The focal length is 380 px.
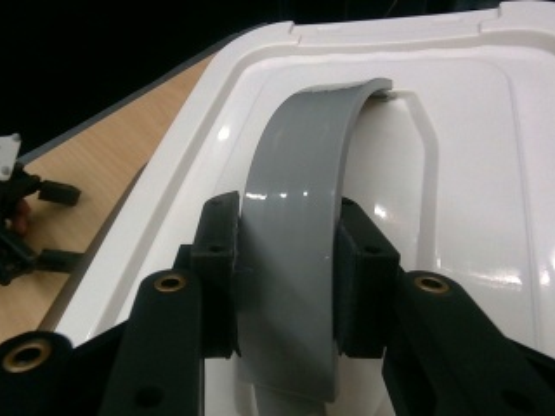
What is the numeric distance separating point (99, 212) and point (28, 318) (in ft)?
0.41

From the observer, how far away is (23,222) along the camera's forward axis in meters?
0.37

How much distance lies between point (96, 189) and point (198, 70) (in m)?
0.26

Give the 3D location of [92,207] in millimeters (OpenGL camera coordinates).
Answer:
(-207, 1, -404)

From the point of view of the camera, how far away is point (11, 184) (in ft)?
1.12

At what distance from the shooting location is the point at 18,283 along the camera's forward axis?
1.138 feet

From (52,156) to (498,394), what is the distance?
537 mm

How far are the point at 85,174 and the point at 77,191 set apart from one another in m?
0.05

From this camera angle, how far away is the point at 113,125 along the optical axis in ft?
1.64

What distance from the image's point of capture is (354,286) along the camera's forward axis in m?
0.07

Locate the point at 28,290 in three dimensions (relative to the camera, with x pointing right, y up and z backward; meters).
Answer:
(-0.240, -0.080, -0.340)

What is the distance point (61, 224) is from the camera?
0.39 meters

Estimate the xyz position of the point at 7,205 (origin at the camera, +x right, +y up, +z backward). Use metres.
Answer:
(-0.265, 0.003, -0.344)

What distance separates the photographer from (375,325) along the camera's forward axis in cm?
7.4

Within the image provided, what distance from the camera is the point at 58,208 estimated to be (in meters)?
0.41

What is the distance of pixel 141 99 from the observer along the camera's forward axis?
1.746 ft
